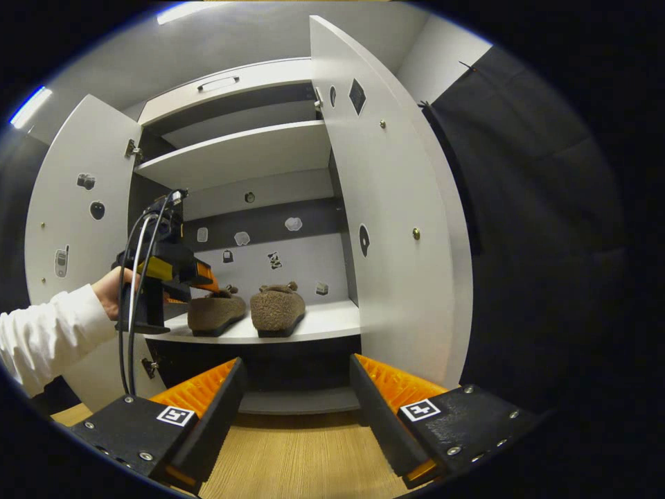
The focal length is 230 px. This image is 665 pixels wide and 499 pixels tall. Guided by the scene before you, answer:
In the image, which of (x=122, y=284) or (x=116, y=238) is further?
(x=116, y=238)

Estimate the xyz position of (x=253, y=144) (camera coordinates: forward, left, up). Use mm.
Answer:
(423, 165, 271)

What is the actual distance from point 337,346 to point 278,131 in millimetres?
711

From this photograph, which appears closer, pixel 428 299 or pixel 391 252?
pixel 428 299

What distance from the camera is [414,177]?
0.13m

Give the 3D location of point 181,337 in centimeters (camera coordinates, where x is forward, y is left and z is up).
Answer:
(33.7, 29.7, -20.4)

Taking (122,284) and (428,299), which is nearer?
(428,299)

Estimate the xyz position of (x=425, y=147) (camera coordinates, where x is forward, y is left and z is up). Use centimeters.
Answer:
(10.5, -5.5, 6.4)

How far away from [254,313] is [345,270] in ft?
1.28

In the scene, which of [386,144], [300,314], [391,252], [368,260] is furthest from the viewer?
[300,314]

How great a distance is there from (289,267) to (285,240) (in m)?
0.10

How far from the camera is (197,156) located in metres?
0.40

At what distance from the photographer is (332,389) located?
1.414 feet

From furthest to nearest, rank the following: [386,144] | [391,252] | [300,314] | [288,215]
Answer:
1. [288,215]
2. [300,314]
3. [391,252]
4. [386,144]

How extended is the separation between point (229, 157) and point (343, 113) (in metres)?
0.35

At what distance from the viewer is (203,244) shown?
628 mm

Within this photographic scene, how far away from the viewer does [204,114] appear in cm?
39.7

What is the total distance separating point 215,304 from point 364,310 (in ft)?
0.96

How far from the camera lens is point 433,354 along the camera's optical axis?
118mm

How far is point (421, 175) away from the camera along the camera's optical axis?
119mm

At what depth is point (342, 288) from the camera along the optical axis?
26.87 inches

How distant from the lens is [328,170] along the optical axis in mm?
678

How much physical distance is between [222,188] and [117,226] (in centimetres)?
40.3
